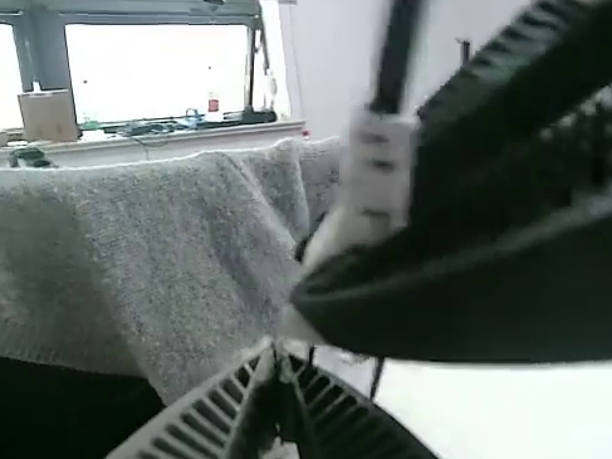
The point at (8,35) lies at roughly 2.30 m from the camera.
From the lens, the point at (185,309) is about 0.40 m away.
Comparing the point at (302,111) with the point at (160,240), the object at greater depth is the point at (302,111).
